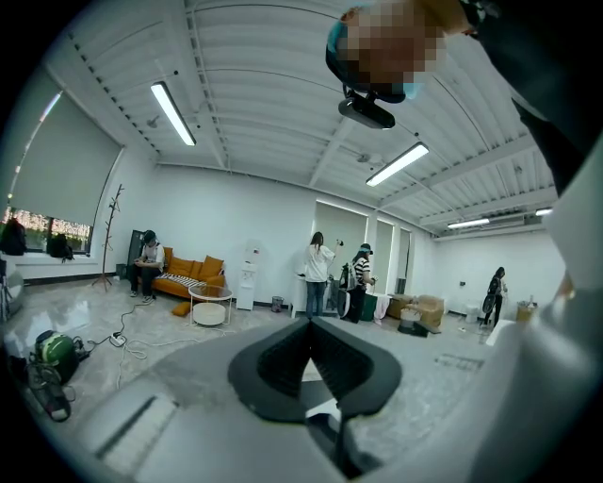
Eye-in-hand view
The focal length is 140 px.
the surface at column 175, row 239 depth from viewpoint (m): 2.19
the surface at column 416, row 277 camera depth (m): 3.48
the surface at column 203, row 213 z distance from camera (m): 2.38
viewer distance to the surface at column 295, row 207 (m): 2.85
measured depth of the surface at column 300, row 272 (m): 2.79
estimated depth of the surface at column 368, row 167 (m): 2.07
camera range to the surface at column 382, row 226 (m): 3.40
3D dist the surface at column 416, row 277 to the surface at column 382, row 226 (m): 1.96
